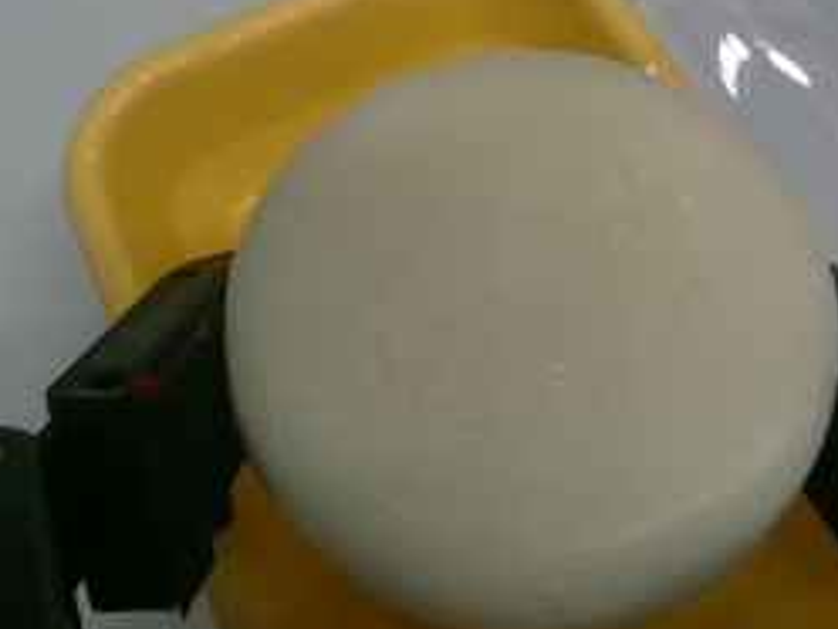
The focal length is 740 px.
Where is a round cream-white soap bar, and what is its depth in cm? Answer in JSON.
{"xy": [535, 322], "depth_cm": 6.8}
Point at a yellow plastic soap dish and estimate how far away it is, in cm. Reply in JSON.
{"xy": [197, 120], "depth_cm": 12.5}
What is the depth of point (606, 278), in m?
0.069
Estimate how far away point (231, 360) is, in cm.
7.4
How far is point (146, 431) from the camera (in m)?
0.067
